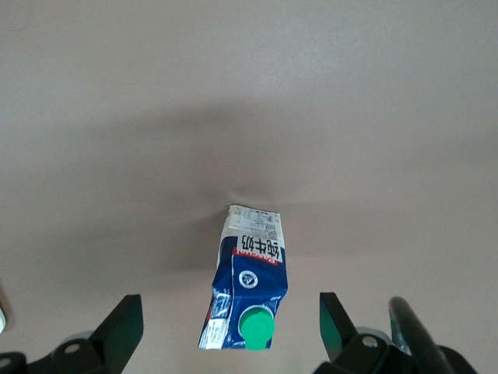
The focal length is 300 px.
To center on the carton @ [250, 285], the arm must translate right.
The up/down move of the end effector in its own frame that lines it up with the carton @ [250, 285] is 4.1 cm down.
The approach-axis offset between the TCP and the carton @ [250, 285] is 10.6 cm.
